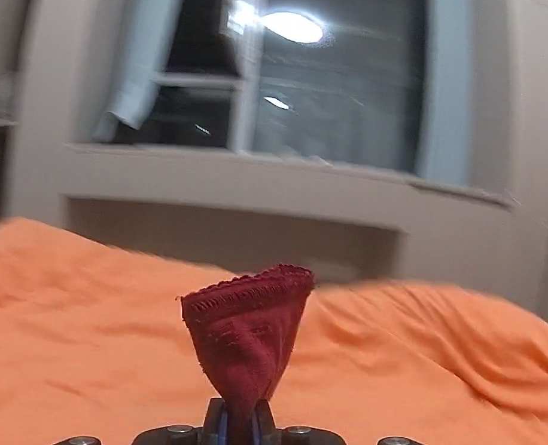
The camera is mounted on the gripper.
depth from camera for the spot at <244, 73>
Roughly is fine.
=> Its depth is about 2.34 metres.
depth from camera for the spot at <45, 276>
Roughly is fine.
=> Its depth is about 0.96 metres.
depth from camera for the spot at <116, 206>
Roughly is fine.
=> Its depth is about 1.84 metres.
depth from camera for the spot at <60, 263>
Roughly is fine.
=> Its depth is about 1.02 metres.
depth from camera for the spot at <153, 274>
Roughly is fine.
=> Its depth is about 1.03 metres.
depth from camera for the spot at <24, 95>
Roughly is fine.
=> Its depth is about 1.67 metres.
